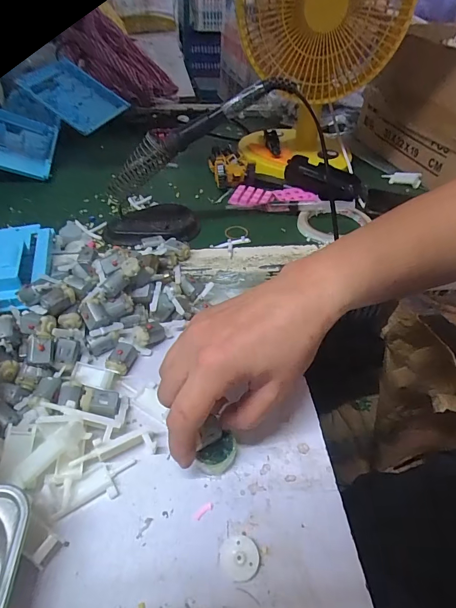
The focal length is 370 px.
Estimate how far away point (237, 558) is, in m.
0.222
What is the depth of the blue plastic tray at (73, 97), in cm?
69.0
